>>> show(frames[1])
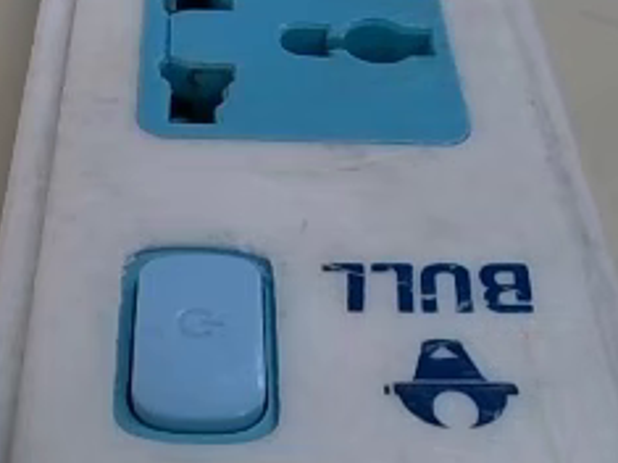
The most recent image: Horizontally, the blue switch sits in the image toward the left.
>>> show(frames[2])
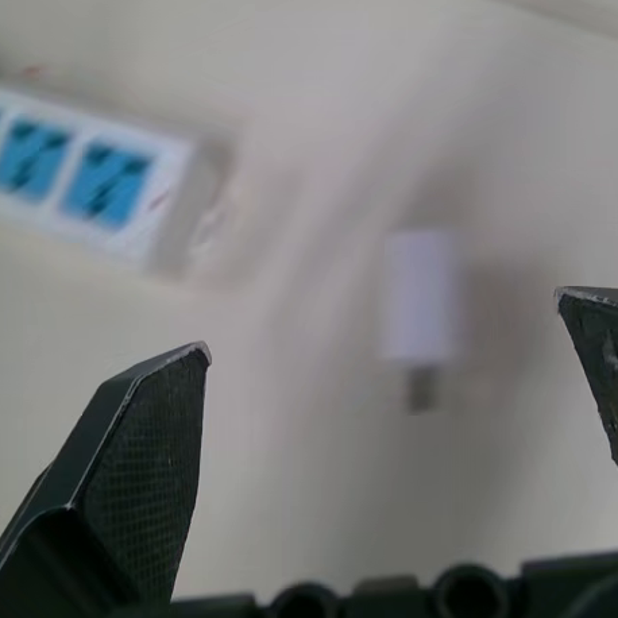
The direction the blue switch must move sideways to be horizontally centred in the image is right.
